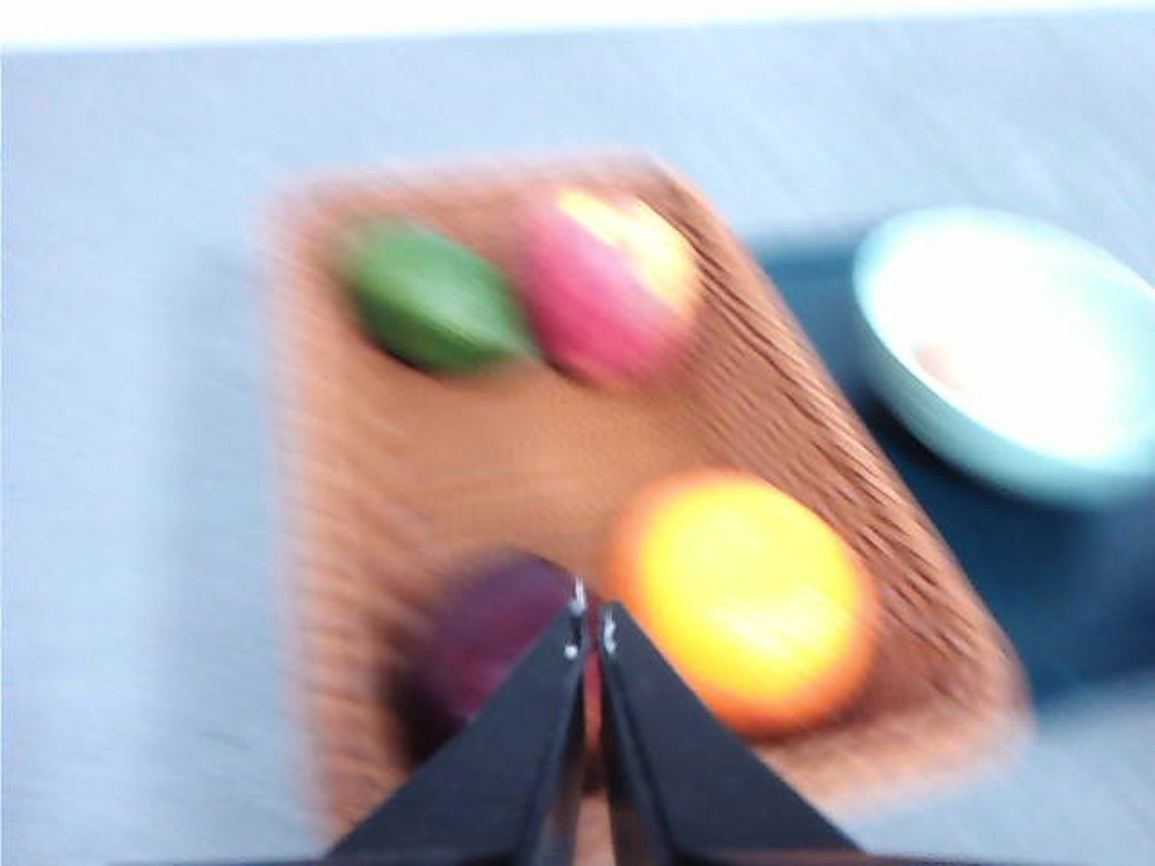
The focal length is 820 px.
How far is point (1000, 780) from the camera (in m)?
0.281
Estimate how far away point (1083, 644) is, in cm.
31.9
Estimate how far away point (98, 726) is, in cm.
27.5
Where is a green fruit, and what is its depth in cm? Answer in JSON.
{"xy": [434, 298], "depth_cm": 34.2}
